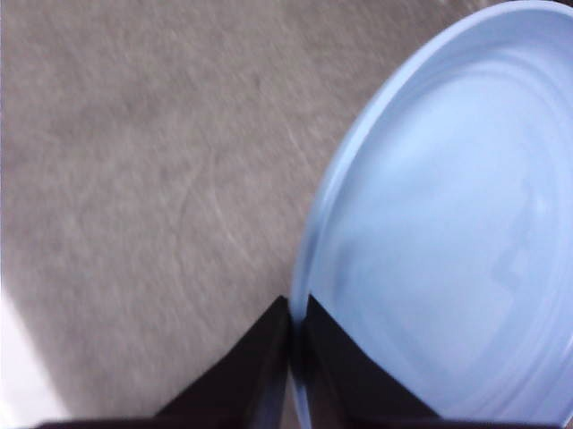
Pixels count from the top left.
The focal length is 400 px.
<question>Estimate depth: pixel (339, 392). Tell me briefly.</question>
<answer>From the lens, pixel (339, 392) is about 2.9 inches away.</answer>
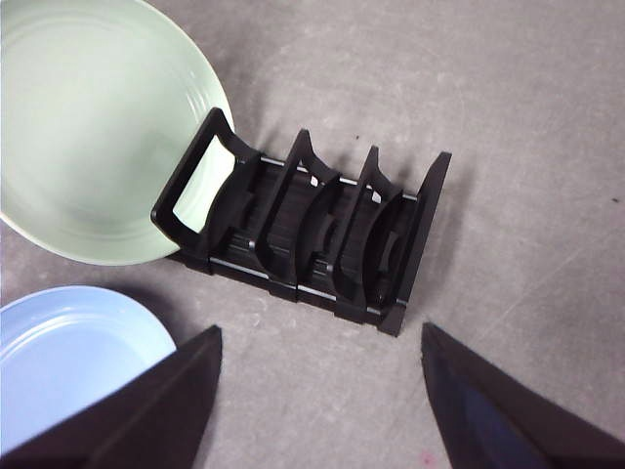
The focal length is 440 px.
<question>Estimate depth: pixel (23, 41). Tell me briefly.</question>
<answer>From the lens, pixel (23, 41) is about 11.4 inches away.</answer>
